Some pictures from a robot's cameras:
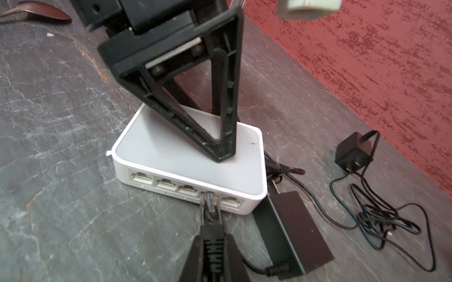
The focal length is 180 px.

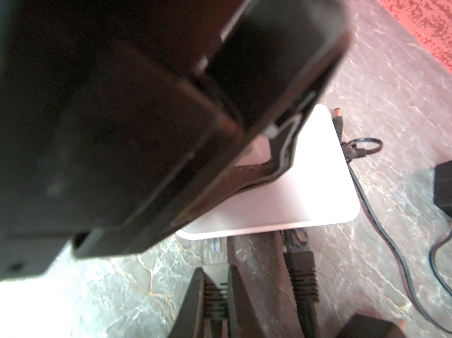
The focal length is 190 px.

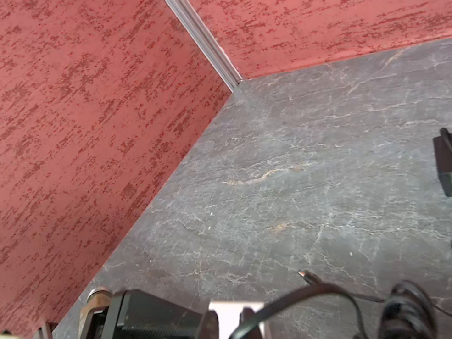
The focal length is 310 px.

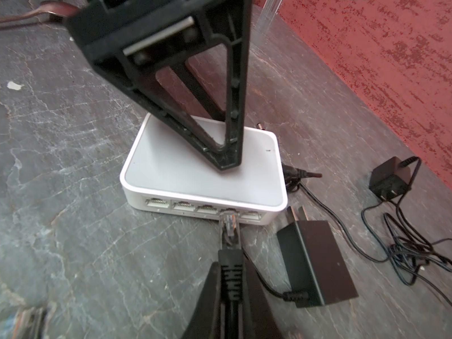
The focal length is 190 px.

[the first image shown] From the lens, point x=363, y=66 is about 47.1 centimetres away.
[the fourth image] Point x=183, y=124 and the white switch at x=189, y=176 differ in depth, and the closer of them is point x=183, y=124.
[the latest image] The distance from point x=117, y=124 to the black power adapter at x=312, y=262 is 17.2 centimetres.
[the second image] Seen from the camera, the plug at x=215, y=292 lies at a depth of 8.1 centimetres.
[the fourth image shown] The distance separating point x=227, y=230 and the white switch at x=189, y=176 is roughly 3.9 centimetres.
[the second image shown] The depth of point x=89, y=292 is 8.7 centimetres.
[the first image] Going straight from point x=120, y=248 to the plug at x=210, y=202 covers 5.6 centimetres.
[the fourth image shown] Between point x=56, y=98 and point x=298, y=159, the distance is 23.2 centimetres.
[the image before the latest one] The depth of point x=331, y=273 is 34.5 centimetres.
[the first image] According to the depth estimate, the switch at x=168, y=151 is 11.8 centimetres from the camera.
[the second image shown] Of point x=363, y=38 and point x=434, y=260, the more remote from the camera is point x=363, y=38.
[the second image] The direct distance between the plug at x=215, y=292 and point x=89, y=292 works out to 6.1 centimetres.
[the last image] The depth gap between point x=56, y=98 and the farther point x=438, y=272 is 6.7 centimetres.
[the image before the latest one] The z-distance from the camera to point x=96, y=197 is 72.8 centimetres.
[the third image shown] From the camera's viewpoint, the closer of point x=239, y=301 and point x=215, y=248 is point x=239, y=301.
